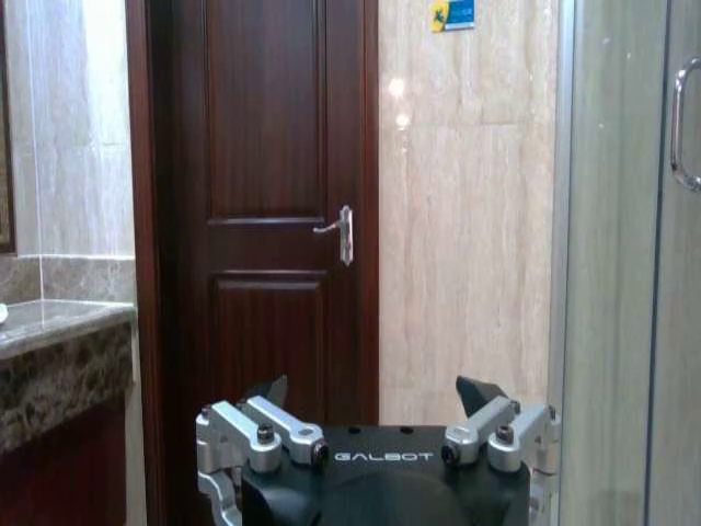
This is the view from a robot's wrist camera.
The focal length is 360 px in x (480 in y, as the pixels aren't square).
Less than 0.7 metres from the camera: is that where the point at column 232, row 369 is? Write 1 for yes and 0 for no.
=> 0
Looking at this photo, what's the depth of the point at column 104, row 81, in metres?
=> I'd say 1.238 metres.
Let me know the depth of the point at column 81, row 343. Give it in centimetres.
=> The camera is 104.3 centimetres from the point at column 81, row 343.
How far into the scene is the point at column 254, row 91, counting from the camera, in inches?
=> Roughly 49.2 inches from the viewpoint.
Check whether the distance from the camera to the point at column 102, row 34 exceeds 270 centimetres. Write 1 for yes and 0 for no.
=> 0
